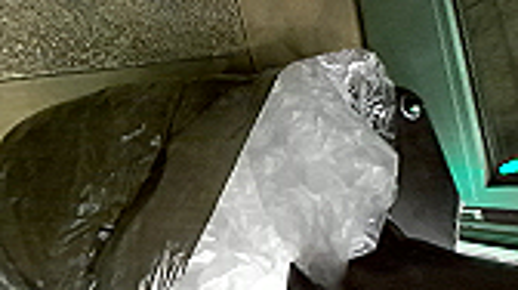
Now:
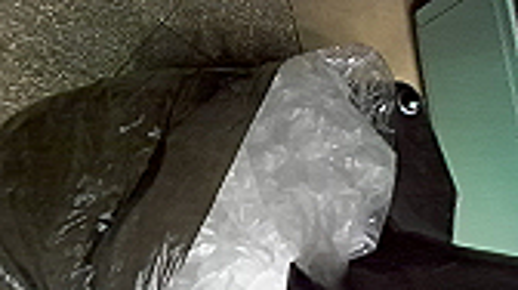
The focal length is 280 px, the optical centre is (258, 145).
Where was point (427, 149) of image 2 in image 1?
[428, 152]
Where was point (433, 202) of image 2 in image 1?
[435, 204]
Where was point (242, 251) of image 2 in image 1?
[242, 257]
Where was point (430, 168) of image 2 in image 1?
[432, 170]
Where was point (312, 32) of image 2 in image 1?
[313, 35]
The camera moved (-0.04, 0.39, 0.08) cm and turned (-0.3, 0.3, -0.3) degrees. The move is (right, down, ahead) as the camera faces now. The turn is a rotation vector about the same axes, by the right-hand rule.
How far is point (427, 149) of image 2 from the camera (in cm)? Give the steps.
Match in image 1: (428, 152)
Lens distortion: small
Without the rotation = (428, 152) rotated by (0.3, -0.3, 0.3) degrees = (426, 151)
Shift in y = 151 - 149 = 2 px, too small to triangulate
Estimated depth ~ 57.5 cm
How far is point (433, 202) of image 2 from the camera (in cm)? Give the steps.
Match in image 1: (435, 204)
Lens distortion: small
Without the rotation = (435, 204) rotated by (0.3, -0.3, 0.3) degrees = (432, 203)
Shift in x = 432 - 433 = -1 px, too small to triangulate
Estimated depth ~ 54.4 cm
